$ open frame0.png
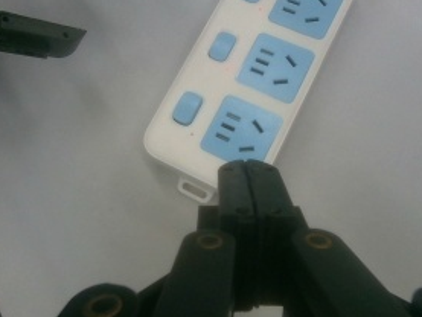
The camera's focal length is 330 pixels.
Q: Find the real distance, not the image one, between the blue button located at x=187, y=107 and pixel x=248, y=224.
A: 11.4 centimetres
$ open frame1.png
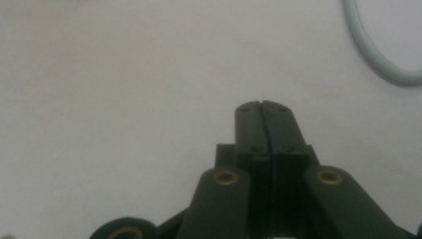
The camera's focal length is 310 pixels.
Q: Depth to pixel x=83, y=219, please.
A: 16.6 centimetres
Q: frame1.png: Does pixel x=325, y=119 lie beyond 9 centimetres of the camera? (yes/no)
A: yes
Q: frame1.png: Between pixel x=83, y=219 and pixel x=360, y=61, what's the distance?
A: 17.5 centimetres
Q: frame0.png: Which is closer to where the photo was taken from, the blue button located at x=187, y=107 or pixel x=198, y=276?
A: pixel x=198, y=276
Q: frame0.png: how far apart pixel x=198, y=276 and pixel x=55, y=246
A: 17.3 centimetres
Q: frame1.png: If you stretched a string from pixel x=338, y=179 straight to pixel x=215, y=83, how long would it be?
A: 12.3 centimetres
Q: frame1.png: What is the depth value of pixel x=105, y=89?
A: 19.5 centimetres
